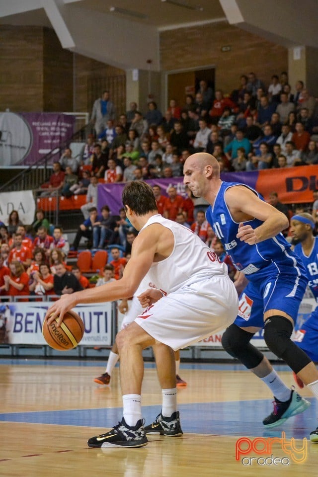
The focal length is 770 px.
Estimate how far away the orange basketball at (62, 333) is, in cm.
500.0
